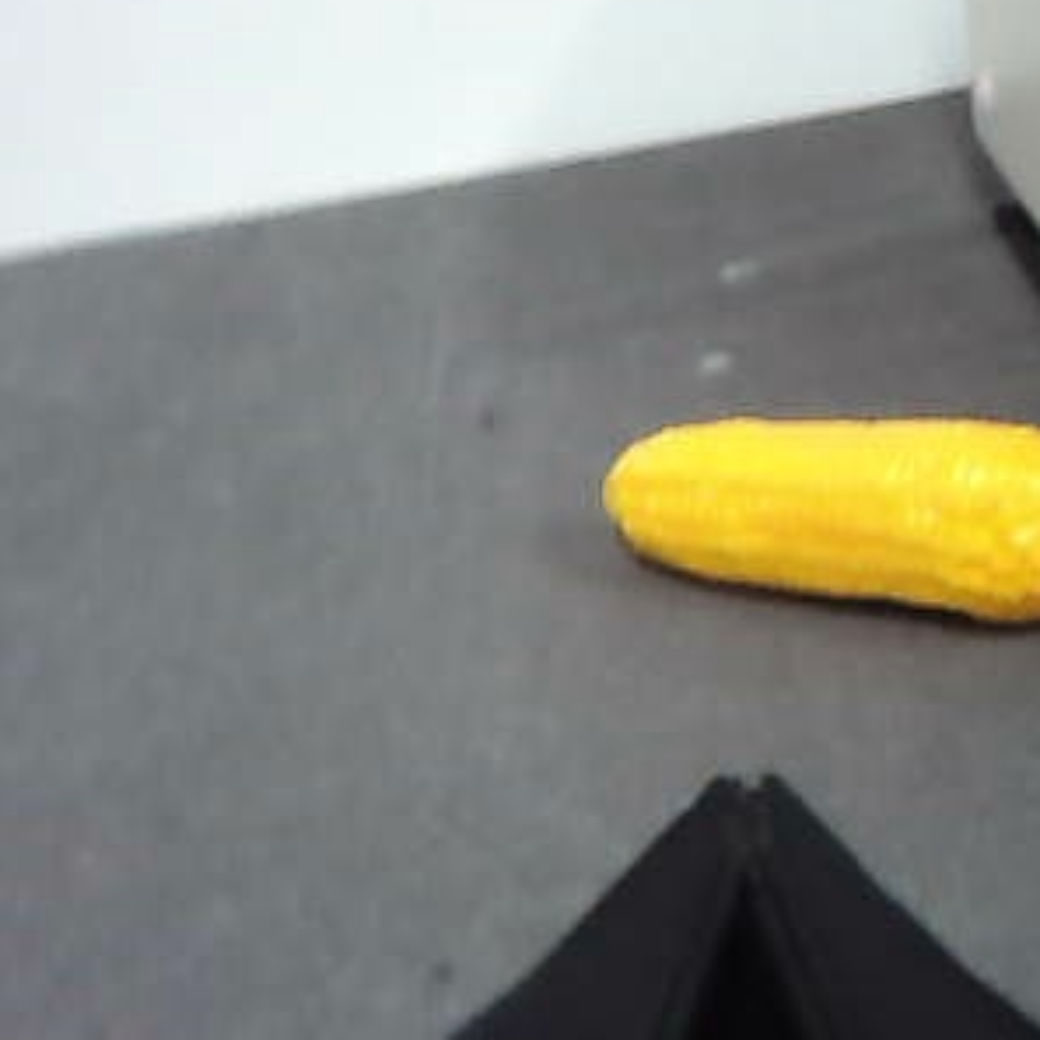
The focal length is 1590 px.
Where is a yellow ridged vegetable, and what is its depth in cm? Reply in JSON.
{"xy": [964, 516], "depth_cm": 35.8}
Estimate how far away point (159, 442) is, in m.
0.545
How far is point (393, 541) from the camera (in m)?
0.461
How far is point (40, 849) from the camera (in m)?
0.362
